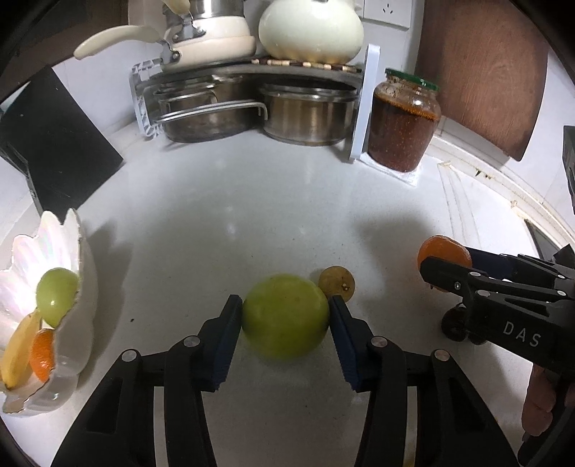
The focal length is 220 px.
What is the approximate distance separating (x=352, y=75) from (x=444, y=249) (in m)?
0.21

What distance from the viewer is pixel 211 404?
10.4 centimetres

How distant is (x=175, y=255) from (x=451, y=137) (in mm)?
497

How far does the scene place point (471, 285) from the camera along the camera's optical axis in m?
0.09

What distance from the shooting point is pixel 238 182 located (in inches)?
9.70

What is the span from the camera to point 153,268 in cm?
16.7

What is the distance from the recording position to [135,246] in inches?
7.12

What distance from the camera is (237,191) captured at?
0.773 ft

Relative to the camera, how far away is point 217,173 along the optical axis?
259 millimetres

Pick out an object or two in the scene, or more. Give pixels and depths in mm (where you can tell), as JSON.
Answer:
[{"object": "green fruit", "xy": [55, 294]}, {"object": "banana", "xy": [18, 353]}, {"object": "small brown fruit", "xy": [337, 283], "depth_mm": 141}, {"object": "green apple", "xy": [285, 315], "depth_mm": 95}, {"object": "shell-shaped bowl", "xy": [84, 259]}, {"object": "white counter", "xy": [251, 223], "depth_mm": 204}]

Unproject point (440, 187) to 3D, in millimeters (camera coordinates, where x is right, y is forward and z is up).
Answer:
(240, 271, 87)

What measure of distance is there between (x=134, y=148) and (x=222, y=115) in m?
0.20

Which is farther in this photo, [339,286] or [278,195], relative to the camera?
[278,195]

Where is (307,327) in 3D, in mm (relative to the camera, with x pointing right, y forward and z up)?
(10, 96, -38)

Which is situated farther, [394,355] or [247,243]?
[247,243]

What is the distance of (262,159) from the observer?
0.28 meters

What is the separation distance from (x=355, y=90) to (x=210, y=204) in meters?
0.26

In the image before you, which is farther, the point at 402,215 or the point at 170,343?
the point at 402,215
